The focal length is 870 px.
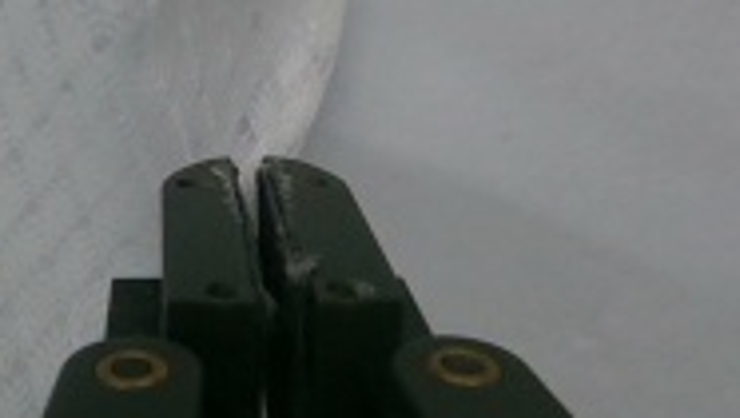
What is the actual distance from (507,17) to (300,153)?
0.119 feet

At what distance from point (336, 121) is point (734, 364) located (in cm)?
5.6

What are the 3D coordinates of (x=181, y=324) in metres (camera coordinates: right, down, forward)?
(-0.016, 0.010, 0.072)

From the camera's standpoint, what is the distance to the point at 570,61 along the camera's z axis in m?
0.123

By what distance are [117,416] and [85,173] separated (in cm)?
6.0

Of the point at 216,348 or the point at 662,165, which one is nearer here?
the point at 216,348

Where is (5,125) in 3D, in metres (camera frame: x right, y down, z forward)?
(-0.054, -0.012, 0.121)

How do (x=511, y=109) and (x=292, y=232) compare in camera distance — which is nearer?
(x=292, y=232)

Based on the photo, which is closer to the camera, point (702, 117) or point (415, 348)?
point (415, 348)

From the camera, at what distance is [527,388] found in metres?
0.071

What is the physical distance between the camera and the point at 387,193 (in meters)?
0.118

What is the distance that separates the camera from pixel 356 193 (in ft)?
0.387

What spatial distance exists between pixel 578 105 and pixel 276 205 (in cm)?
4.9

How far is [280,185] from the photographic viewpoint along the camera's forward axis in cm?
9.4

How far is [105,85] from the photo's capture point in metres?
0.116

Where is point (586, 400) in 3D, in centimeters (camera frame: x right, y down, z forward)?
(2.5, 2.3, 10.9)

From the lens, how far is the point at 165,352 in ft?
0.224

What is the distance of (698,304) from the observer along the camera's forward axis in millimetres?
113

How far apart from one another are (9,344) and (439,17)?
2.94 inches

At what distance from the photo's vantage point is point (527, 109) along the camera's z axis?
0.121m

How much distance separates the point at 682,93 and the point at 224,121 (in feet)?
0.194
